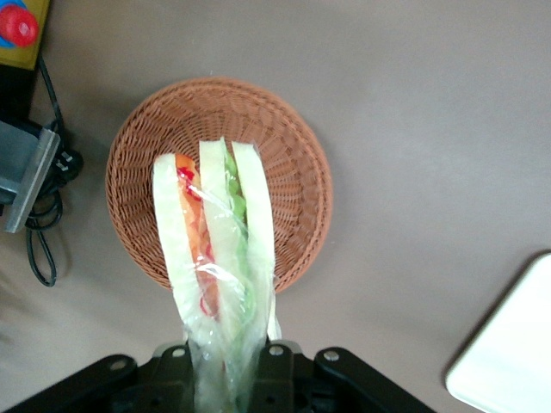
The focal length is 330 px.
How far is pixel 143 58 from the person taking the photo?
0.439 meters

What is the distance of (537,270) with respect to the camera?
1.470 feet

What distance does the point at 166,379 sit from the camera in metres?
0.098

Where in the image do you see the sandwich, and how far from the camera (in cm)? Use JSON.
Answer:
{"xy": [215, 258], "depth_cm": 12.5}

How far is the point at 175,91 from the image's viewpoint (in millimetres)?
391

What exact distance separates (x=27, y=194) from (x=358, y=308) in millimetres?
474

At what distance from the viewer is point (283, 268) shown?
0.444 meters

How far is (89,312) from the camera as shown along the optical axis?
1.805 feet

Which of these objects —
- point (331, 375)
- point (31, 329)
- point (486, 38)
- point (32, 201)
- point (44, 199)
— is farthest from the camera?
point (31, 329)

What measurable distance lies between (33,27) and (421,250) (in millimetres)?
561

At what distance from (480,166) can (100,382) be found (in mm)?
468

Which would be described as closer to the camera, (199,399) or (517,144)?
(199,399)

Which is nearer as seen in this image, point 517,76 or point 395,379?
point 517,76

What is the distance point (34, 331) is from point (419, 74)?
0.722 metres

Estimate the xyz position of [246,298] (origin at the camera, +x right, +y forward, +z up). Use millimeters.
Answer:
(-12, 123, -33)

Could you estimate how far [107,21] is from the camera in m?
0.433

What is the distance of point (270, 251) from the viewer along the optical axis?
133 mm

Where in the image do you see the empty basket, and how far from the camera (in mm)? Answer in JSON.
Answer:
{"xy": [292, 172], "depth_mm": 443}

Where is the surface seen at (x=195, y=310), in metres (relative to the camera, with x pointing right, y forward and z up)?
(-0.030, 0.120, -0.036)
